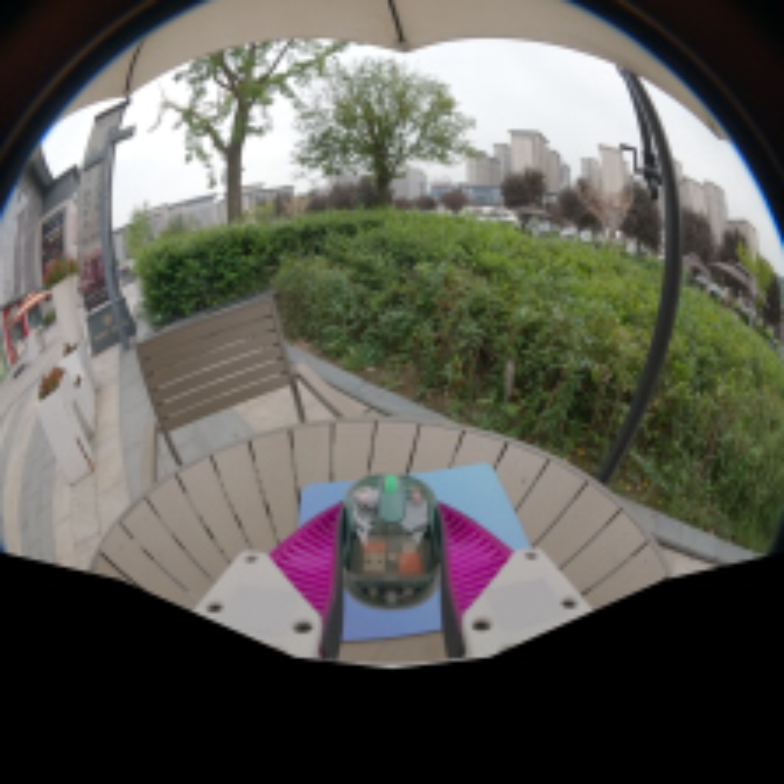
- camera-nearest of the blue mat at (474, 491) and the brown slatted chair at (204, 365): The blue mat.
